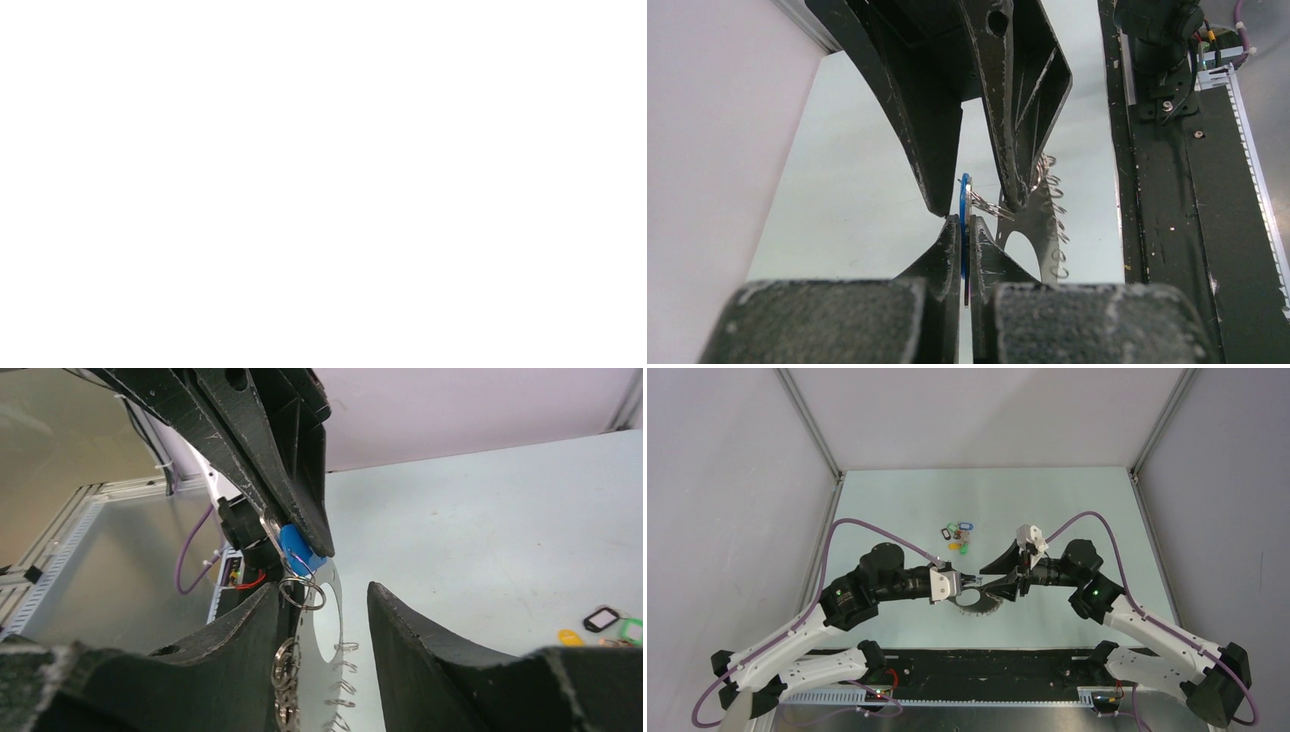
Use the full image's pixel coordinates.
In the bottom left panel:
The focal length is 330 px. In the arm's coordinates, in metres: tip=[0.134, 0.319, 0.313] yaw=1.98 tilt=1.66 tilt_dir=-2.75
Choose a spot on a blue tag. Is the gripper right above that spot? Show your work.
Blue tag: at (295, 544)
Going straight down, the gripper lands at: (322, 588)
Gap right in the image ≈ -0.008 m
Gap up in the image ≈ 0.004 m
Image right, in the arm's axes = (cos(yaw), sin(yaw)) = (cos(1.98), sin(1.98)) = (-0.398, 0.917)
Image up, in the arm's axes = (-sin(yaw), cos(yaw)) = (-0.917, -0.398)
Move = gap right × image right + gap up × image up = -0.008 × (-0.398, 0.917) + 0.004 × (-0.917, -0.398) = (0.000, -0.009) m
Target = tip + move = (0.134, 0.319) + (0.000, -0.009) = (0.134, 0.310) m
Length of the move = √(0.000² + (-0.009)²) = 0.009 m
Lined up (within 0.02 m)? 0.009 < 0.02, so yes
